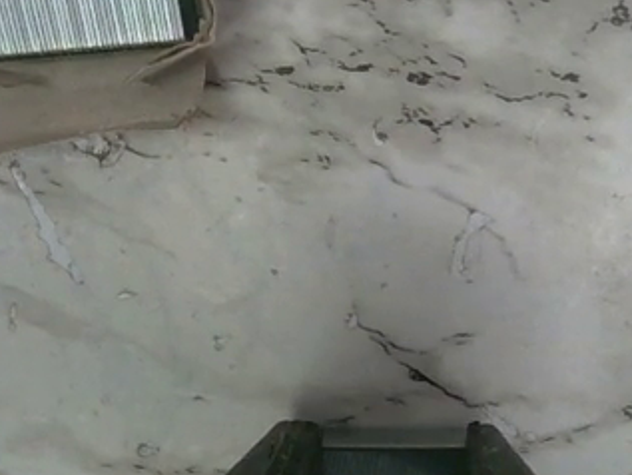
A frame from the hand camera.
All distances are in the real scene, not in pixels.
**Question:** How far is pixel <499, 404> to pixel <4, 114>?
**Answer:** ~9.0 cm.

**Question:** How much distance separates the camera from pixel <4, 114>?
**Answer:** ~13.4 cm.

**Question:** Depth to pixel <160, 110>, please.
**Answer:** ~12.7 cm.

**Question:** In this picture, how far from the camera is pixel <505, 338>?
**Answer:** ~14.1 cm.

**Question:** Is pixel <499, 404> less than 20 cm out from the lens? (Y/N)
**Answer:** Y.

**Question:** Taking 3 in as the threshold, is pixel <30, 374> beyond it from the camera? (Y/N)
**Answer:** Y.

